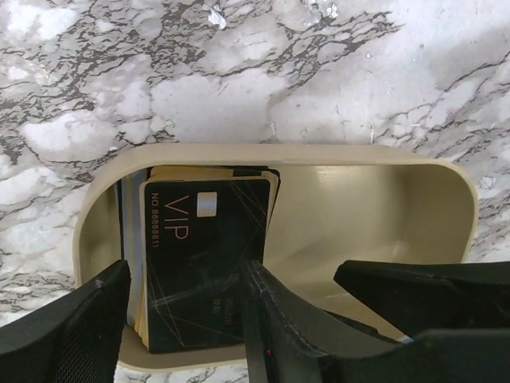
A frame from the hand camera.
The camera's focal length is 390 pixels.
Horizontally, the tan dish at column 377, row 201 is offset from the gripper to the right.
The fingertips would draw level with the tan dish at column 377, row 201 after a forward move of 2.7 in.
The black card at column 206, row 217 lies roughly 1.1 in from the fingertips.
